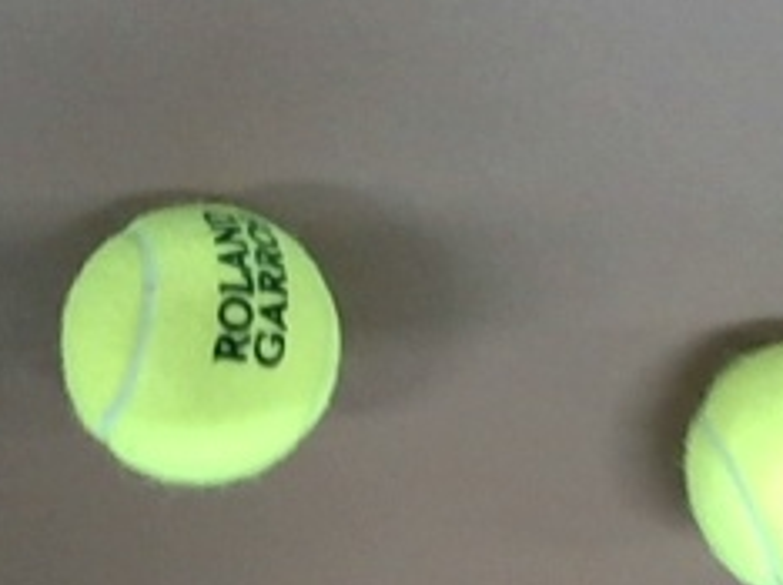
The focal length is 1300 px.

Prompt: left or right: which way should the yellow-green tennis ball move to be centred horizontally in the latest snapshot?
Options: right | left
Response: right

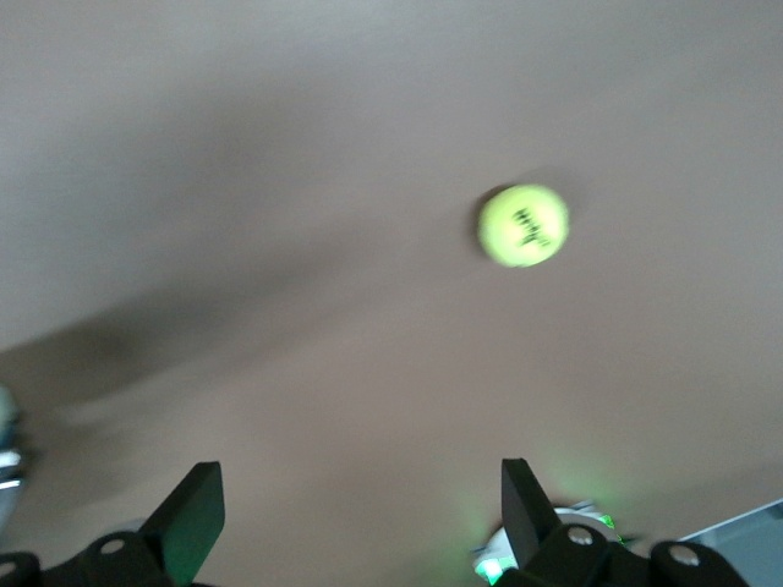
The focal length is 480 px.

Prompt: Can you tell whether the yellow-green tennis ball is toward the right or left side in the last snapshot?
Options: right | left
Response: right

